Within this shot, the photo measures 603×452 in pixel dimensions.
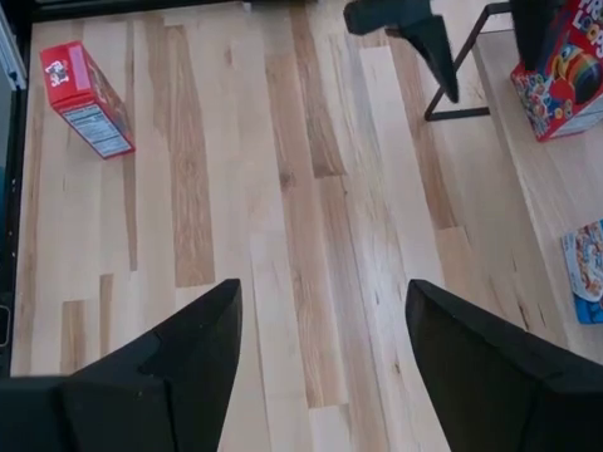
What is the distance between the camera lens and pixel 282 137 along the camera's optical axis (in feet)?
1.72

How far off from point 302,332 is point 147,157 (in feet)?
0.95

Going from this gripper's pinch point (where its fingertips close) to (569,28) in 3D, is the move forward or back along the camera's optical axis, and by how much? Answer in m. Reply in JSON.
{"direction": "forward", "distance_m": 0.194}

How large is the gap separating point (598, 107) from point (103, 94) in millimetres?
464

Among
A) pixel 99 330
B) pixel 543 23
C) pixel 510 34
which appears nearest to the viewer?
pixel 543 23

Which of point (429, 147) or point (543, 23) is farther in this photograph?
point (429, 147)

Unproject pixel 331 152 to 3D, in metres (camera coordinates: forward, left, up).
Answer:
(0.520, -0.037, 0.094)

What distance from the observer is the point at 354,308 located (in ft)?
1.52

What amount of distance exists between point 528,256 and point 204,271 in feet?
1.26

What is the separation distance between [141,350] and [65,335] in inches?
18.13

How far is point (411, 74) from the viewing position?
0.56 meters

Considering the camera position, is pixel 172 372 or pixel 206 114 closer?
pixel 172 372

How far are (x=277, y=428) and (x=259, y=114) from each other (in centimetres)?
37.7

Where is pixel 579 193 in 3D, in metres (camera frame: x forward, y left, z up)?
(0.351, -0.236, 0.027)

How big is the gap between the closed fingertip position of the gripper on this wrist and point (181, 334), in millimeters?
47

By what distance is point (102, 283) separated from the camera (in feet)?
1.52

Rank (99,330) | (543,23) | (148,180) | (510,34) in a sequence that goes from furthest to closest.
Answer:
(148,180), (99,330), (510,34), (543,23)

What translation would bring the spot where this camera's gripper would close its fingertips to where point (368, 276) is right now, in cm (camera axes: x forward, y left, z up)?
(36.6, -7.1, -4.0)

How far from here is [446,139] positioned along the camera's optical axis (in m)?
0.53

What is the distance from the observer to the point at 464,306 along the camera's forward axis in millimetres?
89

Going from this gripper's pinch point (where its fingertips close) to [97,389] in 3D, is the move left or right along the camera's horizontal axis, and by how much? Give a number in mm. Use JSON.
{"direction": "left", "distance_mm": 28}

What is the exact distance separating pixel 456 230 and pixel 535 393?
462mm

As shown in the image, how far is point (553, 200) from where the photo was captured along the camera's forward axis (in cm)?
34.8

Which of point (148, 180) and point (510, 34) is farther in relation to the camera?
point (148, 180)

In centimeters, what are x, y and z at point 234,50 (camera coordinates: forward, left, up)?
(56.2, 9.4, 24.4)

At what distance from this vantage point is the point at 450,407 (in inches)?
3.32

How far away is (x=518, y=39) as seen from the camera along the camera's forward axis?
32.4cm
